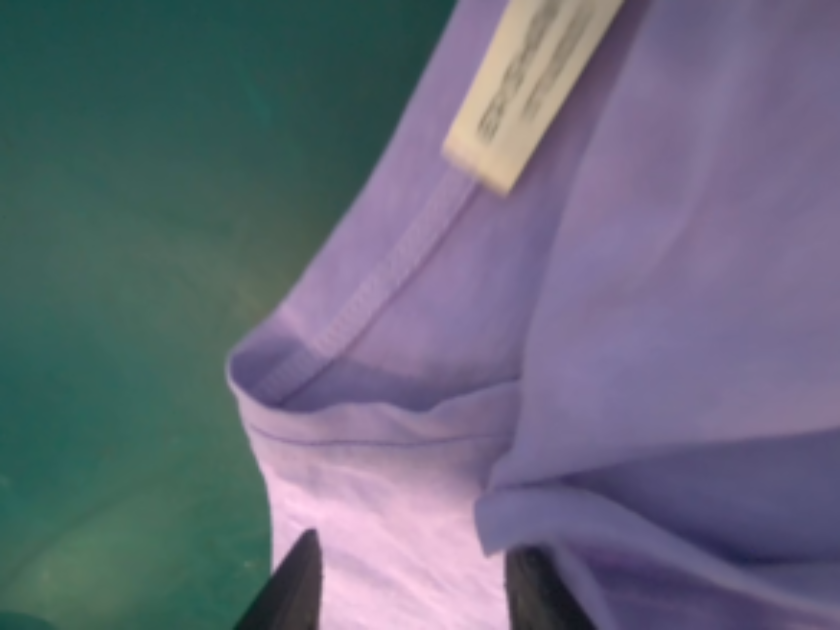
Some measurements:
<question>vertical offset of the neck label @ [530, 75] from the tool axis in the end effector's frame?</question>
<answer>Estimate: 9.2 cm up.</answer>
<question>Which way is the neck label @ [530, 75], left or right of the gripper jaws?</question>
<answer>The neck label @ [530, 75]? right.</answer>
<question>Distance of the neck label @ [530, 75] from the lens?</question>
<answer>Around 6.7 cm.</answer>
